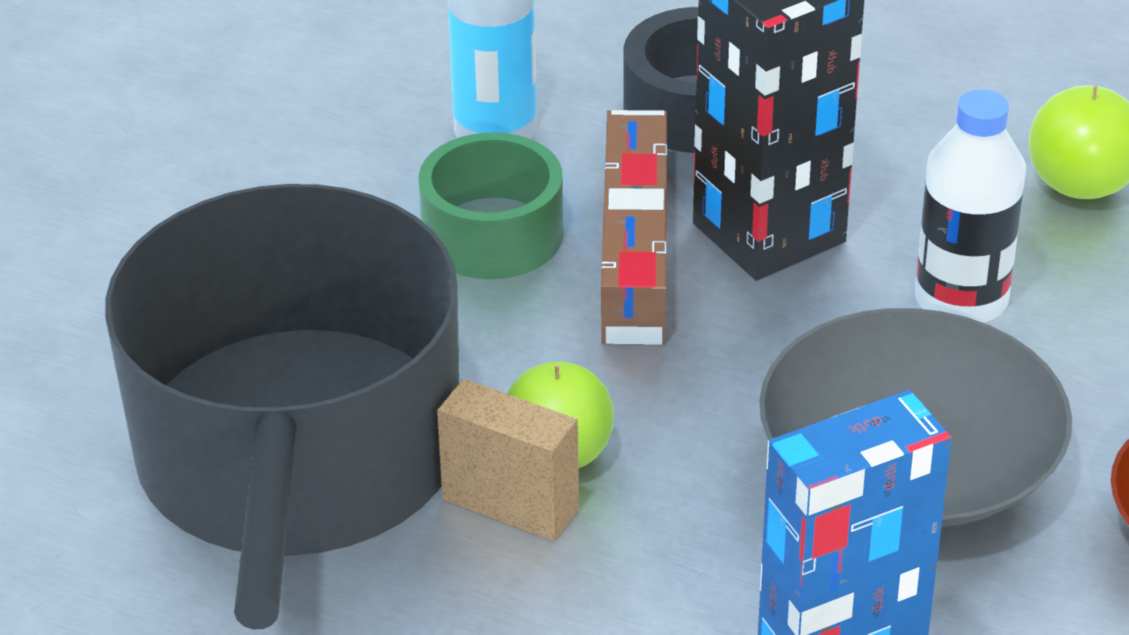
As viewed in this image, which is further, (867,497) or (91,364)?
(91,364)

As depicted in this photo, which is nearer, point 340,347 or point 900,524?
point 900,524

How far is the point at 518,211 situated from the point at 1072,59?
1.483 feet

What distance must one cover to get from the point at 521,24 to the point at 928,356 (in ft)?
1.166

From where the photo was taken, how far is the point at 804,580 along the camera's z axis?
1313 millimetres

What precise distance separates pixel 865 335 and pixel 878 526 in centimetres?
28.7

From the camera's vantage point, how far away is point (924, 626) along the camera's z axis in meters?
1.385

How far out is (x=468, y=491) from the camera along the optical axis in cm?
150.7

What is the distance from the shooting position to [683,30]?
181.5 centimetres

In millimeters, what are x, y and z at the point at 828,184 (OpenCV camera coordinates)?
(167, -84, 1656)

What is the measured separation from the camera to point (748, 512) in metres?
1.514

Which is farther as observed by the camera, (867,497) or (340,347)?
(340,347)

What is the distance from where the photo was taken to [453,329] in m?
1.485

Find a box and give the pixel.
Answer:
[635,229]

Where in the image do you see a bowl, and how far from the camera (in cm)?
(954,381), 157.8 cm

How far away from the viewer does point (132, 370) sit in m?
1.445

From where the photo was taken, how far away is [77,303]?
1662 millimetres

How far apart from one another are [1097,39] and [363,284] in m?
0.597

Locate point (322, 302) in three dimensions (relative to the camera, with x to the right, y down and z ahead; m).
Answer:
(-0.150, -0.009, 1.619)
